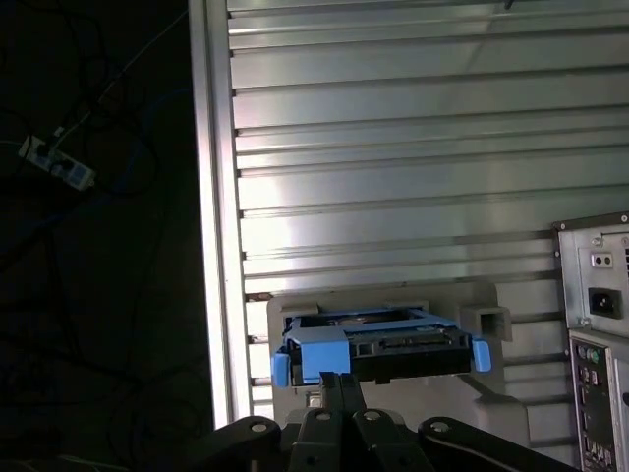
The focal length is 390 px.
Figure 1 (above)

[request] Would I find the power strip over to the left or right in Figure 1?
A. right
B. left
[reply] B.
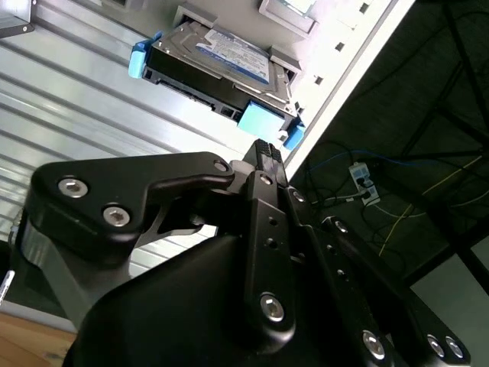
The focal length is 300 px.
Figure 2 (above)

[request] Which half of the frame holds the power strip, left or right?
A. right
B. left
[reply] A.
